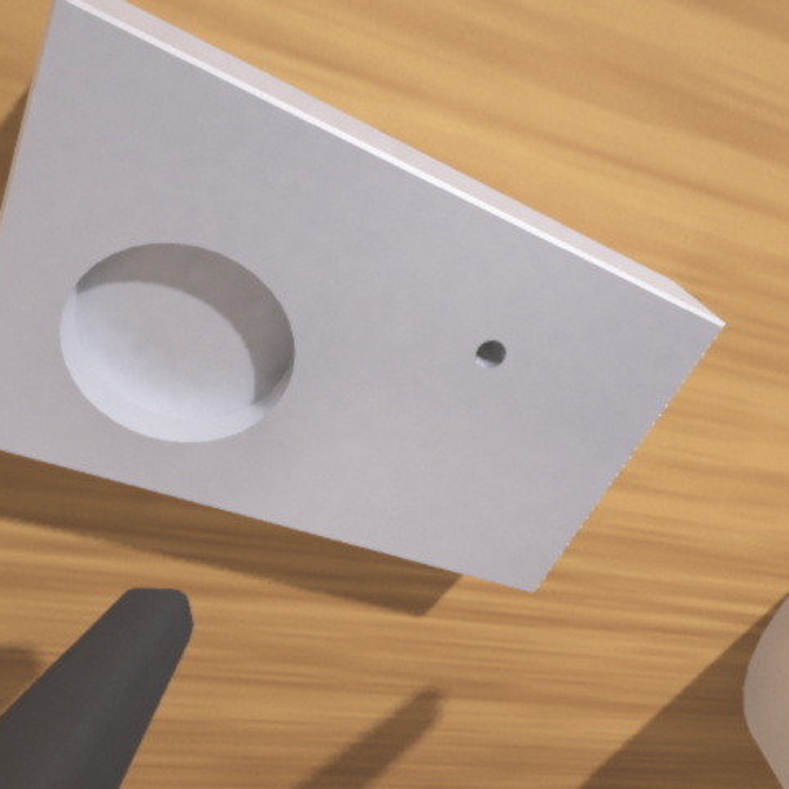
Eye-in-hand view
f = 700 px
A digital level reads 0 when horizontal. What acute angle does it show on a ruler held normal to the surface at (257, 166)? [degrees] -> 90°
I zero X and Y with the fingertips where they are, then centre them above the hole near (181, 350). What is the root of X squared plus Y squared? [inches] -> 2 inches
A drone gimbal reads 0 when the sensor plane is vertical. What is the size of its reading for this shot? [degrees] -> 60°
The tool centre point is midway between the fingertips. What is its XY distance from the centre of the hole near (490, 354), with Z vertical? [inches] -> 1 inch
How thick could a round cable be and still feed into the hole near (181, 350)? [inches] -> 1 inch
